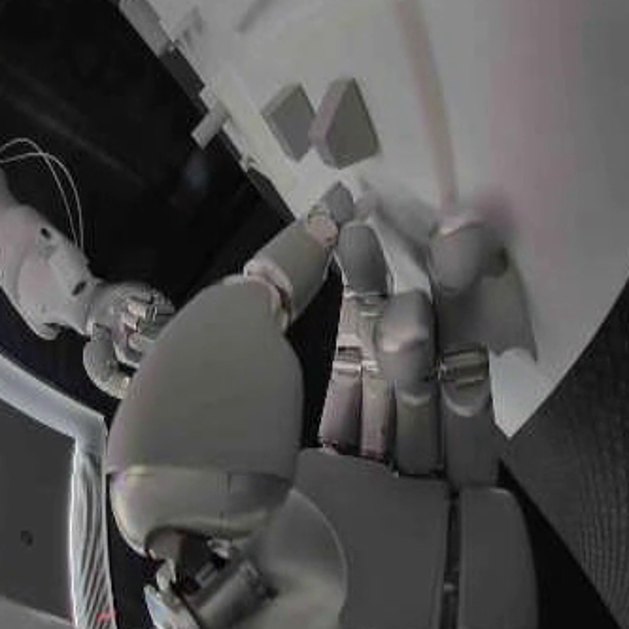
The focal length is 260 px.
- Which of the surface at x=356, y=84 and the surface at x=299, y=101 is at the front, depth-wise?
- the surface at x=356, y=84
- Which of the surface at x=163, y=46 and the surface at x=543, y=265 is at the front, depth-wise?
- the surface at x=543, y=265
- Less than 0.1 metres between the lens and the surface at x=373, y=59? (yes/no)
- yes
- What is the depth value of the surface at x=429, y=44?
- 0.041 metres
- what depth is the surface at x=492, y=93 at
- 0.038 metres
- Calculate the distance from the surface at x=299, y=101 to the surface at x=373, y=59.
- 0.047 metres
